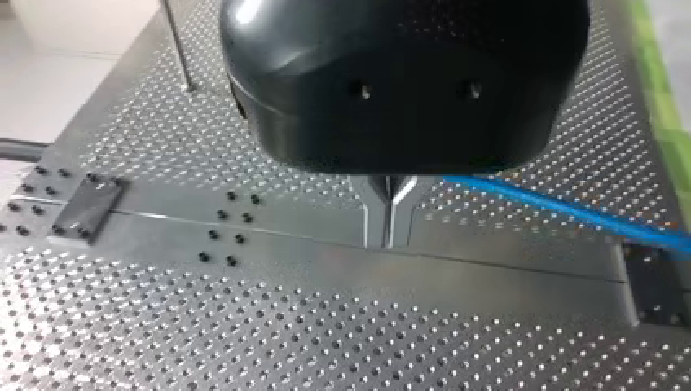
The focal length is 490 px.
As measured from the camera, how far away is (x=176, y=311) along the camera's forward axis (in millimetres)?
492

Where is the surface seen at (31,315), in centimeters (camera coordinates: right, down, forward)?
(-31.4, 10.3, 48.8)

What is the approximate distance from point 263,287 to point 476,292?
22.1 centimetres

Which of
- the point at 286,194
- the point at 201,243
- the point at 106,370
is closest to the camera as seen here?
the point at 106,370

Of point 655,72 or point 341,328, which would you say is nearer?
point 341,328

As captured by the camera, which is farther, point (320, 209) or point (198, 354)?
point (320, 209)

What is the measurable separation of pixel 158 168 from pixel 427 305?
369 mm

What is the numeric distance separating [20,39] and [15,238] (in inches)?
70.26

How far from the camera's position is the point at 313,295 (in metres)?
0.507

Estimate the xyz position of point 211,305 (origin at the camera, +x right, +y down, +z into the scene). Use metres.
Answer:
(-0.141, 0.095, 0.498)

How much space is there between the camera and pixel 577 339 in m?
0.480

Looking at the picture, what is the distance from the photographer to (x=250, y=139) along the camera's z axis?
65.7 centimetres

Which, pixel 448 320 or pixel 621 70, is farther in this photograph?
pixel 621 70

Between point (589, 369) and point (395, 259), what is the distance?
0.691 feet

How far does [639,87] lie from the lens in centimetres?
74.0

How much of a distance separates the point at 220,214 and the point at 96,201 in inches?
5.71

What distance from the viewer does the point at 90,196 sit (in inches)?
22.88

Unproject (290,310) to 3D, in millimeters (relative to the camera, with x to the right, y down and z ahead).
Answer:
(-61, 100, 497)

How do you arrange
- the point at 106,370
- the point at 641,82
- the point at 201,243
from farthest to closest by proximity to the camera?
1. the point at 641,82
2. the point at 201,243
3. the point at 106,370

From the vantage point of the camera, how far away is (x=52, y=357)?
0.461 meters

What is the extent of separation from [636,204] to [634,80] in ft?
0.864

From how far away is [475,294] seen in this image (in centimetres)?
51.1

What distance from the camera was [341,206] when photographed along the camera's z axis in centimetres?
58.5
